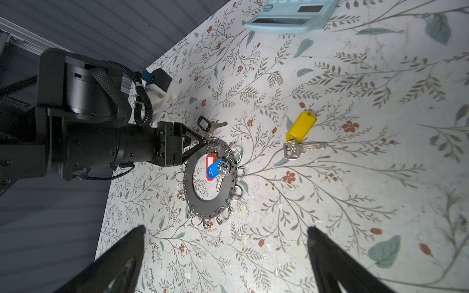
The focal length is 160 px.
### Turned a quarter turn counterclockwise, would the yellow-tagged key located at (305, 121) sit above the red-tagged key located at (210, 159) in the picture?
yes

### Of the yellow-tagged key located at (305, 121) and the red-tagged key located at (210, 159), how many sit further left in the photo than the red-tagged key located at (210, 159): none or one?
none

